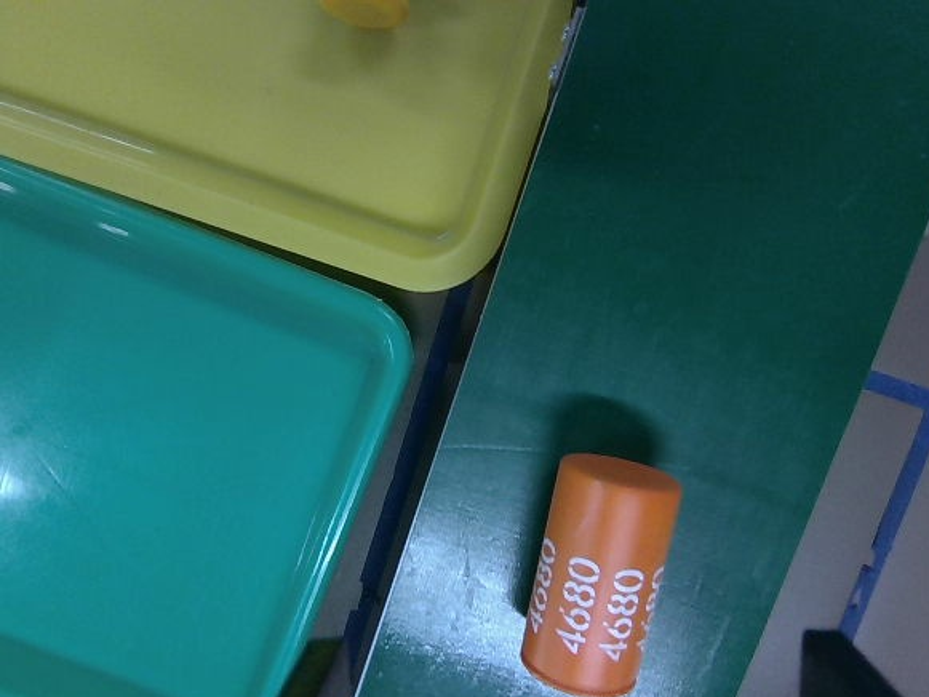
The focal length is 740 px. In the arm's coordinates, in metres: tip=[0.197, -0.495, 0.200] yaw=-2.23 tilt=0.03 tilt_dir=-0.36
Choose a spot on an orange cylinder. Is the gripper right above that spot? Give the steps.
Orange cylinder: pixel (613, 504)
Spot straight below the gripper: (553, 521)
Error right in the picture: about 0.020 m
Error up in the picture: about 0.010 m
Picture right, in the arm's axes = (cos(yaw), sin(yaw)) = (cos(-2.23), sin(-2.23)) = (-0.612, -0.790)
Picture up, in the arm's axes = (-sin(yaw), cos(yaw)) = (0.790, -0.612)
Move = error right * picture right + error up * picture up = 0.020 * (-0.612, -0.790) + 0.010 * (0.790, -0.612) = (-0.004, -0.022) m
New position = tip + move = (0.197, -0.495) + (-0.004, -0.022) = (0.193, -0.517) m
Length of the move = sqrt((-0.004)^2 + (-0.022)^2) = 0.022 m
Lined up (within 0.02 m)? 0.022 >= 0.02, so no
